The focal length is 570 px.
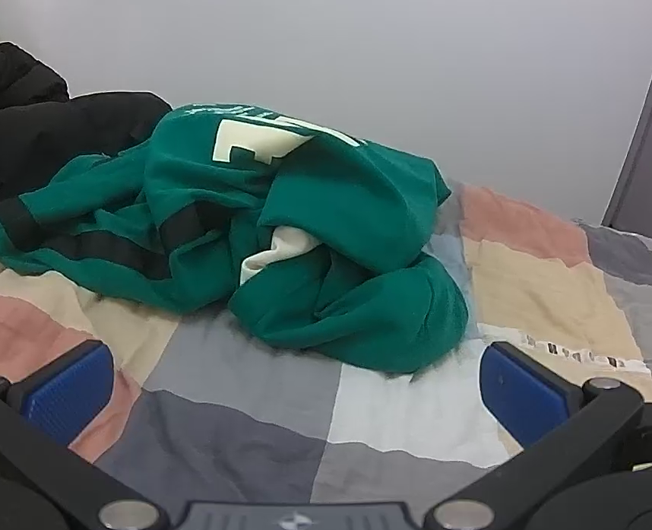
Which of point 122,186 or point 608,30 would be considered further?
point 608,30

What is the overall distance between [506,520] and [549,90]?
1994 mm

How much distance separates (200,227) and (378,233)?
6.79 inches

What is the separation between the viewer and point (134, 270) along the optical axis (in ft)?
1.718

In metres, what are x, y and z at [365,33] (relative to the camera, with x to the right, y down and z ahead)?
(0.132, -0.733, 1.707)

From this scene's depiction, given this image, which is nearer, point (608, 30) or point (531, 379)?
point (531, 379)

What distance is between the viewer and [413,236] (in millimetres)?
588

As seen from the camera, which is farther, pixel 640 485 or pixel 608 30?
pixel 608 30

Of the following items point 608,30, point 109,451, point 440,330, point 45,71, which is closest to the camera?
point 109,451

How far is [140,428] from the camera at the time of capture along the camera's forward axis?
40.3 centimetres

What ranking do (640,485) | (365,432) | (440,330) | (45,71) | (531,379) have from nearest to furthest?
(640,485) < (531,379) < (365,432) < (440,330) < (45,71)

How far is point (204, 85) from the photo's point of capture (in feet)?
5.787

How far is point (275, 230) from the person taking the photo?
543 millimetres

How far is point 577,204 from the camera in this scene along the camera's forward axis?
6.587 ft

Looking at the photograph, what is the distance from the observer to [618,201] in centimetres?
195.2

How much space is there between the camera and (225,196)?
0.537 meters

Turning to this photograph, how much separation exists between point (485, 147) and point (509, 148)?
3.62 inches

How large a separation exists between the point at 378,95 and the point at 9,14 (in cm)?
130.9

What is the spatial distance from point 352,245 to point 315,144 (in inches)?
4.45

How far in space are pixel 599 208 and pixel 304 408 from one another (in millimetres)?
1923

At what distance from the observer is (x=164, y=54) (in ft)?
5.599

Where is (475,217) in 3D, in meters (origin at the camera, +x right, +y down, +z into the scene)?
(0.228, -0.070, 0.847)

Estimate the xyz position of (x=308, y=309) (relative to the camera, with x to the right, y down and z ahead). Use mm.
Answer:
(-16, 43, 545)
